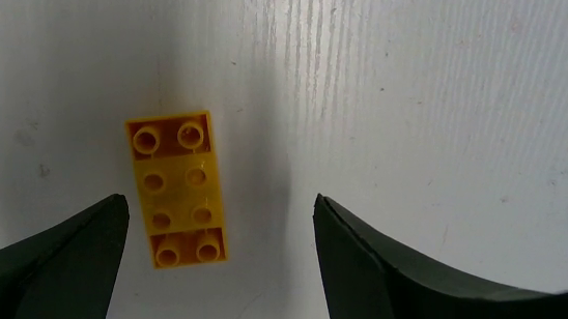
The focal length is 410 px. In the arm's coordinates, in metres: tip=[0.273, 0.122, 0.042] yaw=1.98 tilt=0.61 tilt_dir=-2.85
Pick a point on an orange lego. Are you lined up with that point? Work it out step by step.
Orange lego: at (175, 166)
Going straight down, the gripper lands at: (218, 194)
Error right in the picture ≈ -0.015 m
Error up in the picture ≈ 0.012 m
Picture right, in the arm's axes = (cos(yaw), sin(yaw)) = (cos(1.98), sin(1.98)) = (-0.398, 0.917)
Picture up, in the arm's axes = (-sin(yaw), cos(yaw)) = (-0.917, -0.398)
Move = error right · picture right + error up · picture up = -0.015 · (-0.398, 0.917) + 0.012 · (-0.917, -0.398) = (-0.005, -0.019) m
New position = tip + move = (0.273, 0.122) + (-0.005, -0.019) = (0.268, 0.103) m
Length of the move = √((-0.005)² + (-0.019)²) = 0.01965 m
Lined up (within 0.02 m)? 0.01965 < 0.02, so yes
